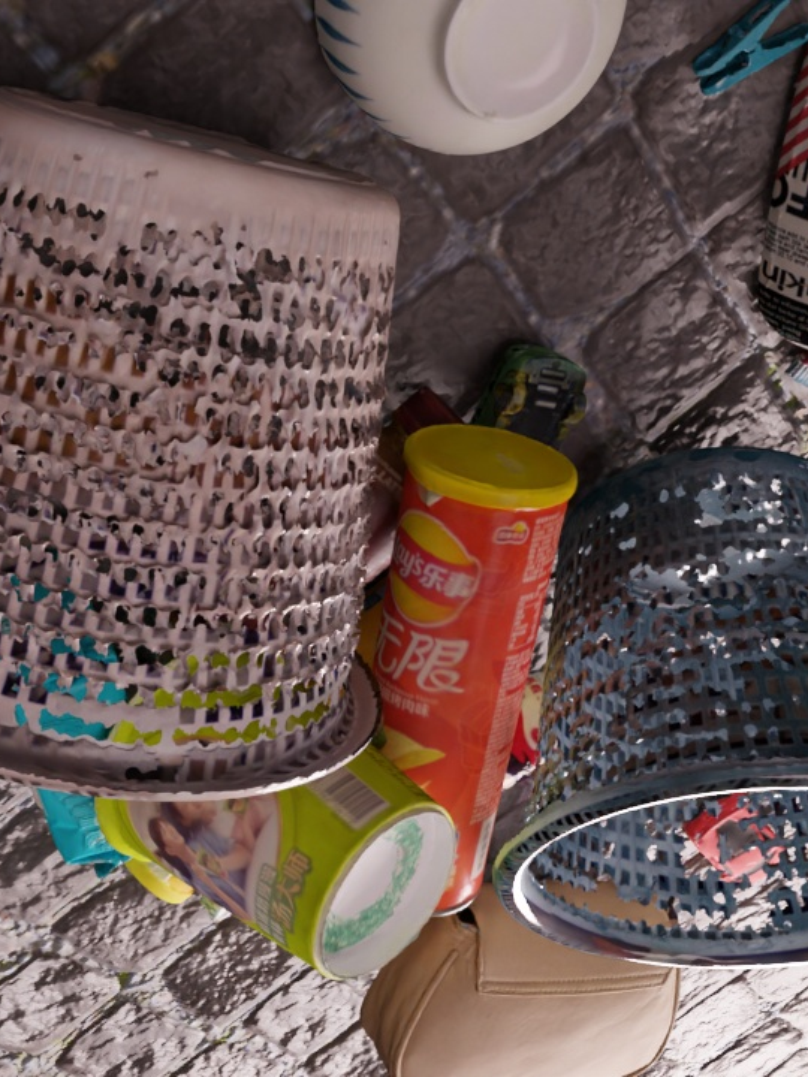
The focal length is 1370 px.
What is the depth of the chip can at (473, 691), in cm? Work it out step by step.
Edges: (510, 431), (436, 914)
Real size across the view ~ 21.5 cm
Apparent size = sqrt((510 - 436)**2 + (914 - 431)**2) = 489 px
Distance = focal length * real size / apparent size = 1370 * 21.5 / 489 = 60.2 cm
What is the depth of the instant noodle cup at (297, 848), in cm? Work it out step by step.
Edges: (138, 879), (449, 818)
Real size across the view ~ 13.2 cm
Apparent size = sqrt((449 - 138)**2 + (879 - 818)**2) = 317 px
Distance = focal length * real size / apparent size = 1370 * 13.2 / 317 = 57.0 cm
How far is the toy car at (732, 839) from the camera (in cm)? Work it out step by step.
Edges: (705, 808), (763, 880)
Real size across the view ~ 6.2 cm
Apparent size = sqrt((763 - 705)**2 + (880 - 808)**2) = 92 px
Distance = focal length * real size / apparent size = 1370 * 6.2 / 92 = 92.3 cm
